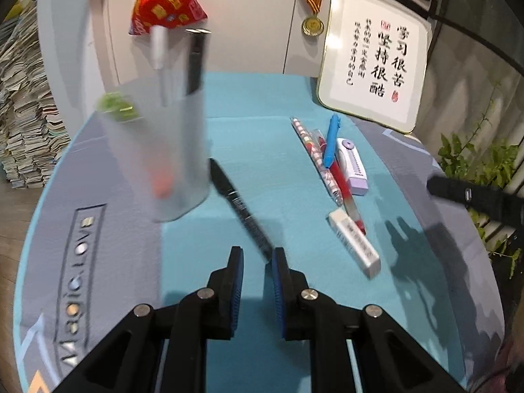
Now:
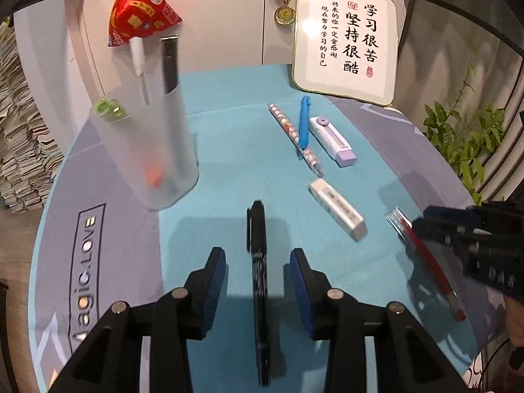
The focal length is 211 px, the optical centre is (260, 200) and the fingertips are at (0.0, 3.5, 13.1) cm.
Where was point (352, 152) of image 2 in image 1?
[365, 180]
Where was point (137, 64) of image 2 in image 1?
[157, 57]
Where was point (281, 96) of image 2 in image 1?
[303, 111]
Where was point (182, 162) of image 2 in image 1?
[194, 174]
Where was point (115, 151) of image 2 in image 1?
[121, 154]
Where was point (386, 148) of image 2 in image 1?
[404, 180]
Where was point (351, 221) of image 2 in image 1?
[367, 258]
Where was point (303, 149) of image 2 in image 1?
[324, 173]
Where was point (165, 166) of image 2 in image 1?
[176, 176]
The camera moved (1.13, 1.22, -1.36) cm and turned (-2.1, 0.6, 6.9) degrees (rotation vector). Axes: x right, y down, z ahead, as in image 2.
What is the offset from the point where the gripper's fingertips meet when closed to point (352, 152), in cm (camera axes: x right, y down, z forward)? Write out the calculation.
Same point in image 1: (365, 180)
Lens distortion: too large to triangulate
Depth ≈ 20.4 cm
Right of the camera ≈ 9.8 cm
Down from the camera ≈ -5.1 cm
Offset = (right, down, depth) - fingertips = (9.8, -5.1, 20.4) - (0.0, 3.5, 13.1) = (9.8, -8.6, 7.3) cm
If I closed now, would that point be between the fingertips? no
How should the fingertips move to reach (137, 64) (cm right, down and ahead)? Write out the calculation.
Same point in image 1: (157, 57)
Lens distortion: too large to triangulate
Depth ≈ 12.0 cm
Right of the camera ≈ -9.8 cm
Down from the camera ≈ -10.9 cm
Offset = (right, down, depth) - fingertips = (-9.8, -10.9, 12.0) - (0.0, 3.5, 13.1) = (-9.8, -14.4, -1.1) cm
If I closed now, would that point be between the fingertips? no
